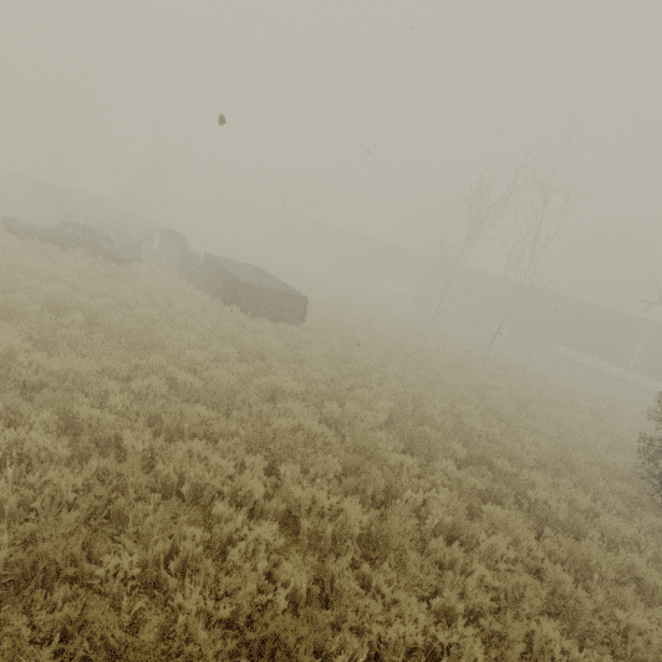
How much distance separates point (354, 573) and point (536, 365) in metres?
25.5

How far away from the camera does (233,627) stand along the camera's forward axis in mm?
3891

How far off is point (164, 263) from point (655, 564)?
67.7 feet

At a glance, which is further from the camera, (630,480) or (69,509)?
(630,480)

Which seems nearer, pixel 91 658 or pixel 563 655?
pixel 91 658

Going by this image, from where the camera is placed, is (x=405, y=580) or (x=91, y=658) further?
(x=405, y=580)

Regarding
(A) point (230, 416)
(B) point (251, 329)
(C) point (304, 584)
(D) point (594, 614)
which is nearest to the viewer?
(C) point (304, 584)

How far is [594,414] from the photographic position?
16.4 m

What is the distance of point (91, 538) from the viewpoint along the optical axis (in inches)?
170

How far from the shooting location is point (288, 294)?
49.7ft

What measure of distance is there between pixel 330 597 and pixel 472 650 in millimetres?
1511

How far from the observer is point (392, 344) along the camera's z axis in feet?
54.3

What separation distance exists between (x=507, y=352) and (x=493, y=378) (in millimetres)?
13007

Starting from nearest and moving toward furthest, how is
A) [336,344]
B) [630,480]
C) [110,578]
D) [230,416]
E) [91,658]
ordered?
[91,658] < [110,578] < [230,416] < [630,480] < [336,344]

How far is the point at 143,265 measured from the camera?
17433mm

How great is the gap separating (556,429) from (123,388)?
1220cm

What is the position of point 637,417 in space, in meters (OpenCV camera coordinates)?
(14.88, 4.22, 19.52)

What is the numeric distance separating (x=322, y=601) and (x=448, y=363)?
46.6ft

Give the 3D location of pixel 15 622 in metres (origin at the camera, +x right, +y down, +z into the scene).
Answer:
(-2.30, 2.13, 2.84)

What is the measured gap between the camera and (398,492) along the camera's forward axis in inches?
256

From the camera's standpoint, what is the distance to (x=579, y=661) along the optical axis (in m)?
4.60

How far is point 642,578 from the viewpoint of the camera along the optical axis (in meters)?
6.33
